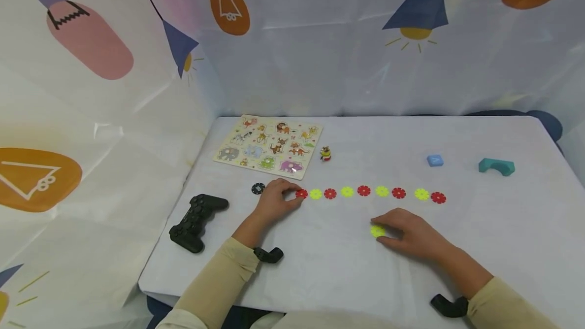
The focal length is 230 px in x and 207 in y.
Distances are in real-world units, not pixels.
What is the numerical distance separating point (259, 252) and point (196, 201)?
231 millimetres

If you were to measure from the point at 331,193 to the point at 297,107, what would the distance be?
349 mm

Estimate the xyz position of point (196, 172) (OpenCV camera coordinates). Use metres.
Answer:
(-0.289, 0.028, 0.690)

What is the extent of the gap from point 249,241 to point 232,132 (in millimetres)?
424

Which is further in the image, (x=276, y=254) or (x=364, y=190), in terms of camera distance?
(x=364, y=190)

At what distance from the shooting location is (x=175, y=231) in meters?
0.55

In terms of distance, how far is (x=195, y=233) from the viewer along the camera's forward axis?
1.796 ft

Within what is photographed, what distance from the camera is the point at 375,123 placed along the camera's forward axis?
2.310 feet

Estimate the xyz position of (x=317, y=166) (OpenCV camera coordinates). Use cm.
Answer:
(7.2, 0.5, 64.1)

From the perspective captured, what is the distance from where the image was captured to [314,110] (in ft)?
2.45

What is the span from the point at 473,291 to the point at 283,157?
1.685 ft

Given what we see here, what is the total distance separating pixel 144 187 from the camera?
0.51m

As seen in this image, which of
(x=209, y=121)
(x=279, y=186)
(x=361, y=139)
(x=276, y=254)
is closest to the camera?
(x=276, y=254)

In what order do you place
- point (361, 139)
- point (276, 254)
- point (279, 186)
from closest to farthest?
1. point (276, 254)
2. point (279, 186)
3. point (361, 139)

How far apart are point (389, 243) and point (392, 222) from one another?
2.35 inches

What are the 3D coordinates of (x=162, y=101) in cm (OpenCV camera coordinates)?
(-28.9, -15.7, 50.6)

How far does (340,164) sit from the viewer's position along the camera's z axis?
63.2cm

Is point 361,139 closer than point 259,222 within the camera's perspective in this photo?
No

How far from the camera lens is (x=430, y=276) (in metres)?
0.45

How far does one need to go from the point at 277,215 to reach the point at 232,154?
0.28 metres

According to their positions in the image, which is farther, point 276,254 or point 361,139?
point 361,139

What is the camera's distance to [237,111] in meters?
0.81

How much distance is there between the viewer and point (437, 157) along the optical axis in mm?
583
